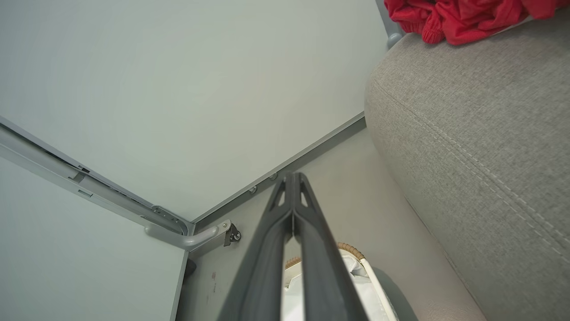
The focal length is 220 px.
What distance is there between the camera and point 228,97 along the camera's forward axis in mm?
614

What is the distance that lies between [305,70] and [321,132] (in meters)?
0.211

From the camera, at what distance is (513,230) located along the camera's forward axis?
0.149m

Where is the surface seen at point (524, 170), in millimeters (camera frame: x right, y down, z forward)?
(171, 8, 147)

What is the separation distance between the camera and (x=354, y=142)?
0.739 metres

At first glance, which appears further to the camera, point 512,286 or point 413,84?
point 413,84

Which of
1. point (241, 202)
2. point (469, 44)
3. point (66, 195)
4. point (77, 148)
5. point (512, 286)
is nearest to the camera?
point (512, 286)

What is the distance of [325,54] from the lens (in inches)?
22.65

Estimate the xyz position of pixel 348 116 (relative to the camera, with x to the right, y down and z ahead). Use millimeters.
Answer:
(205, -138, 699)

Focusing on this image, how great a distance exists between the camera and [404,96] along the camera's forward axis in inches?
10.65

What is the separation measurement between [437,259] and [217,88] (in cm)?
64.0

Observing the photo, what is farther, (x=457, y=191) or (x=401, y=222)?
(x=401, y=222)

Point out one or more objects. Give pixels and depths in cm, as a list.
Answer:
- seat (481, 143): 17.7 cm

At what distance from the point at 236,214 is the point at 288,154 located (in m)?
0.344

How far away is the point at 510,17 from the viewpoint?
0.179 metres

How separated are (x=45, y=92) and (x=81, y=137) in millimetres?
143

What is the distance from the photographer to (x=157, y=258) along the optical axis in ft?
2.268

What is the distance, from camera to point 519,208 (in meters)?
0.147
